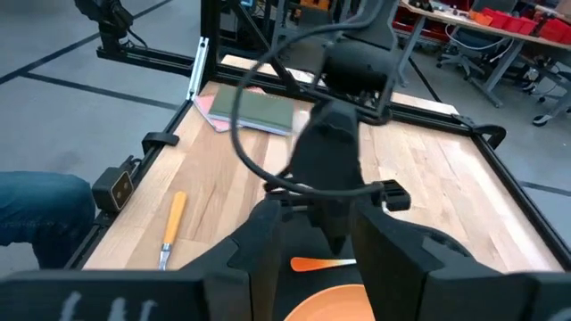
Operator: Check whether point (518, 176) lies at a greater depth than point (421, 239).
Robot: Yes
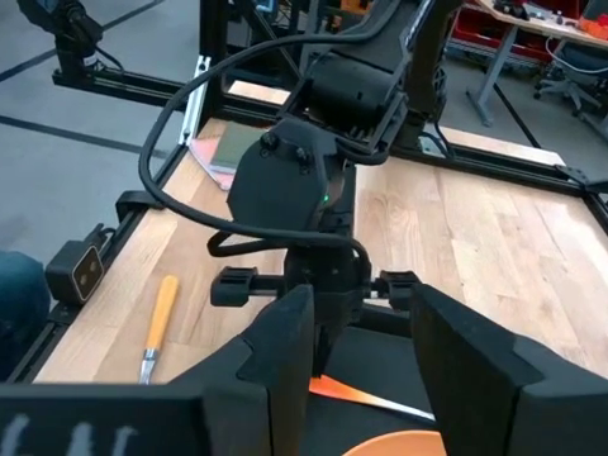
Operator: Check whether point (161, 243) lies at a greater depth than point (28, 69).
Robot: No
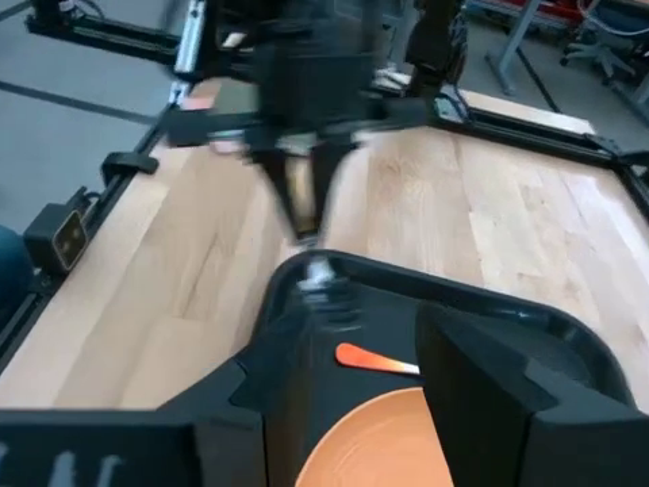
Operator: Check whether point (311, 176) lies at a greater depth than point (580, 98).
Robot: No
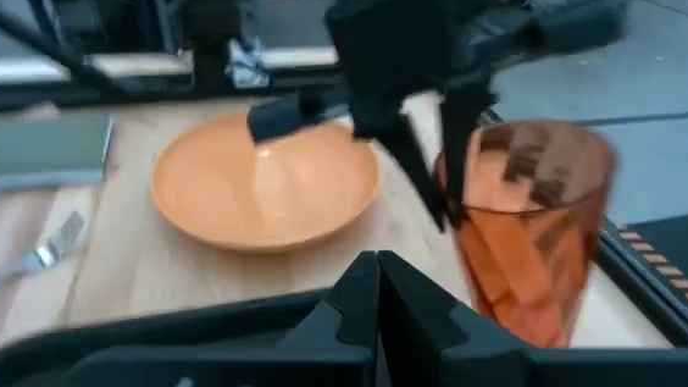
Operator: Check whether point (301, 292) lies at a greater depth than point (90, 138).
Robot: No
